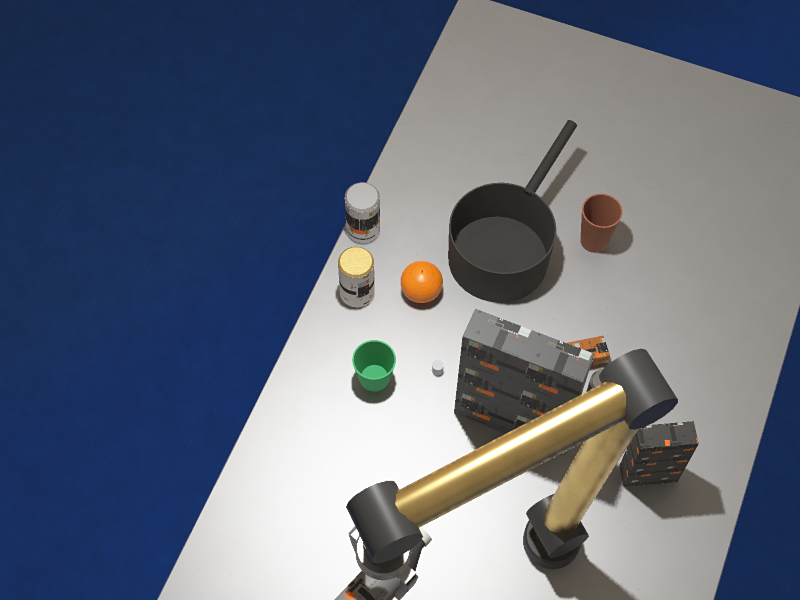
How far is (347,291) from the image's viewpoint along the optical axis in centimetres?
240.5

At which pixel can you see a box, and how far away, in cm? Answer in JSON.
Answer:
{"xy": [515, 373], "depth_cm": 211.6}

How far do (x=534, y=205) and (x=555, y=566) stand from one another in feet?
2.26

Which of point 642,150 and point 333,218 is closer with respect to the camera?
point 642,150

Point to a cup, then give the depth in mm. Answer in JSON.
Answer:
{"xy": [599, 221], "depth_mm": 2516}

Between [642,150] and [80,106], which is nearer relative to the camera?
[642,150]

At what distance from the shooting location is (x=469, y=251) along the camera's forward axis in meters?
2.51

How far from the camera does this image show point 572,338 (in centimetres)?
242.8

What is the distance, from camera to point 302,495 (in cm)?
227.5

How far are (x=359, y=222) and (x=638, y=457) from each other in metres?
0.69

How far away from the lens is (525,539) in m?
2.21

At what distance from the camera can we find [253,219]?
3632 mm

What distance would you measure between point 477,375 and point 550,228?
406 millimetres

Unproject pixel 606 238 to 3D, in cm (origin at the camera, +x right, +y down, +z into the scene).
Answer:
(39.3, -11.7, 246.5)

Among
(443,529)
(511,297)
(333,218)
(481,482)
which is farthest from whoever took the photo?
(333,218)

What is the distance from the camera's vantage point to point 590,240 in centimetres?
247.6

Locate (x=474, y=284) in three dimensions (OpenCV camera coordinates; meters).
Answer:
(0.140, -0.029, 2.428)

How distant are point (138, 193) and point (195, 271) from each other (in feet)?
1.02

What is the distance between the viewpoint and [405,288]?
2.42 meters
